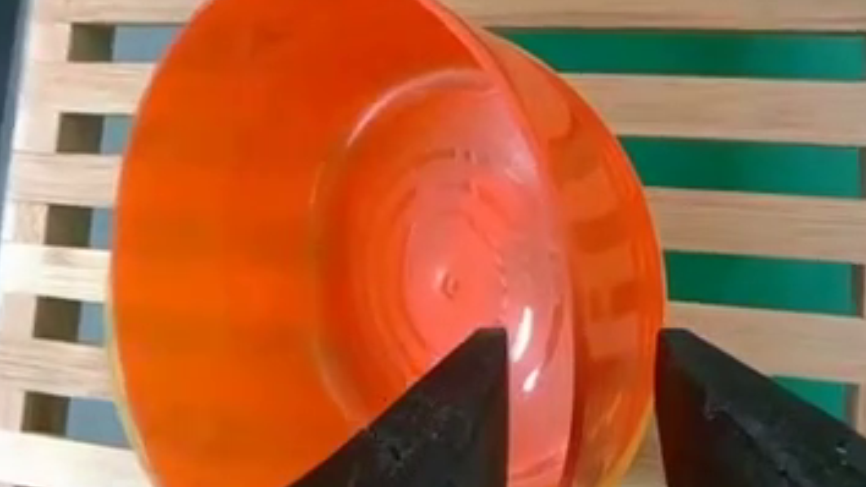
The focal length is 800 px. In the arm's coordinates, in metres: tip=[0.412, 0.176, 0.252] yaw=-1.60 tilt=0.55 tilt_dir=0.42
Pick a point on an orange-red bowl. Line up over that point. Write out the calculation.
Orange-red bowl: pixel (382, 241)
Spot straight below the gripper: (645, 351)
Offset right in the picture ≈ -0.054 m
Offset up in the picture ≈ 0.024 m
Picture right, in the arm's axes = (cos(yaw), sin(yaw)) = (cos(-1.60), sin(-1.60)) = (-0.029, -1.000)
Picture up, in the arm's axes = (-sin(yaw), cos(yaw)) = (1.000, -0.029)
Move = offset right × picture right + offset up × picture up = -0.054 × (-0.029, -1.000) + 0.024 × (1.000, -0.029) = (0.026, 0.053) m
Goal = tip + move = (0.412, 0.176) + (0.026, 0.053) = (0.438, 0.229) m
Distance to move = √(0.026² + 0.053²) = 0.059 m
Lined up before the move (within 0.02 m)? 0.059 ≥ 0.02, so no
